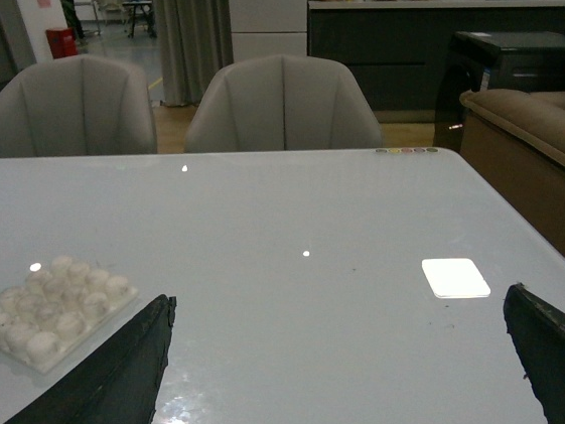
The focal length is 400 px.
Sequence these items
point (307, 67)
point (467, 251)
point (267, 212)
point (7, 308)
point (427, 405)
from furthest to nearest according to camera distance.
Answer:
point (307, 67)
point (267, 212)
point (467, 251)
point (7, 308)
point (427, 405)

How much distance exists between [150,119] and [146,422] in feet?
3.131

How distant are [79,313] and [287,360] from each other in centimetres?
22.6

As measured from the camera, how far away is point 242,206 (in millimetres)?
703

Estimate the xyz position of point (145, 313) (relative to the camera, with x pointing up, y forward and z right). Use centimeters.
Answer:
(-2.3, 9.0, -3.1)

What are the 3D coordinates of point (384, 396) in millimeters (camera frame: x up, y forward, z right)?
(-174, 375, 96)

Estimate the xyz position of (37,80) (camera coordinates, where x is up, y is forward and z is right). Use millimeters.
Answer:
(323, 981, -599)

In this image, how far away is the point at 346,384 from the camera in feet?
1.268

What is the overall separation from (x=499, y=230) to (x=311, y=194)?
0.314 m

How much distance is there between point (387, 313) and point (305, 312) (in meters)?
0.095

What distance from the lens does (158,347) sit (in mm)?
91

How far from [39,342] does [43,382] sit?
0.039m

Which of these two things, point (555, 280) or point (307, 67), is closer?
point (555, 280)

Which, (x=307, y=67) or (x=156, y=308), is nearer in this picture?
(x=156, y=308)

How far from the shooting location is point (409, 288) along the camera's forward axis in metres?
0.504

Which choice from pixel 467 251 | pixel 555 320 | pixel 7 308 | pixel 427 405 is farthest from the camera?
pixel 467 251

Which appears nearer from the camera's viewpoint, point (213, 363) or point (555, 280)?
point (213, 363)

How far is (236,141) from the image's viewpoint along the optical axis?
3.183ft

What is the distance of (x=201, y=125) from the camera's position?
92.2cm

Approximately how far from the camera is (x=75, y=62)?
981 millimetres

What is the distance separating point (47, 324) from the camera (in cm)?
41.3

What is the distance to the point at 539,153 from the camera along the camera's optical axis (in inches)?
43.27

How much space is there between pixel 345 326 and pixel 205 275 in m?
0.199
